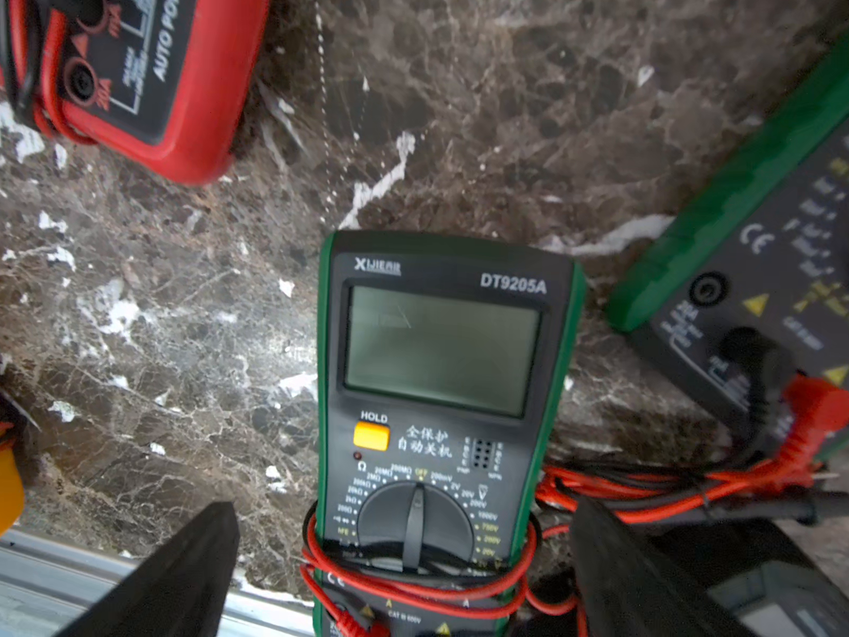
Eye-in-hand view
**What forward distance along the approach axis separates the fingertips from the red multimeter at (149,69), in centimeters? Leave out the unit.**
6.1

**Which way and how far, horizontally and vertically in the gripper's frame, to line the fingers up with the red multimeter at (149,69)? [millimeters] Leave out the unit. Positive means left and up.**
(+75, +102)

